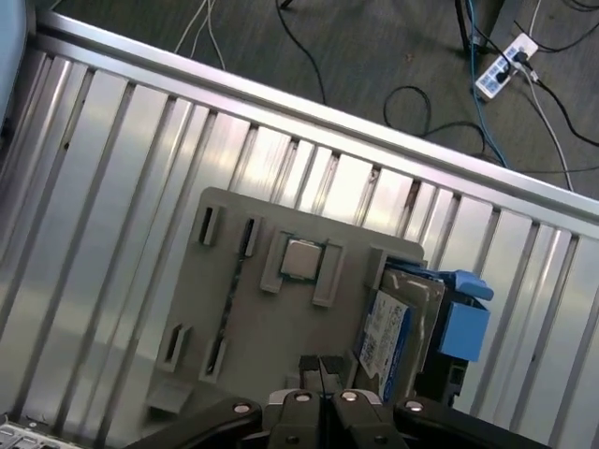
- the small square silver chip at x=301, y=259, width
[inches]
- The small square silver chip at x=301, y=259: about 1.2 in.
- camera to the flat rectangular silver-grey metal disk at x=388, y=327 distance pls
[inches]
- It's about 9.8 in away.
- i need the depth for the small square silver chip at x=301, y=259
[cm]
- Looks like 32.4 cm.
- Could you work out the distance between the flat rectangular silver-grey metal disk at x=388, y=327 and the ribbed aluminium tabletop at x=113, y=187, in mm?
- ~268 mm
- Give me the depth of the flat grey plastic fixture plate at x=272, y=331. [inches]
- About 13.0 in.
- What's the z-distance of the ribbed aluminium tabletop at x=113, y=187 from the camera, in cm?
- It's roughly 33.9 cm from the lens.
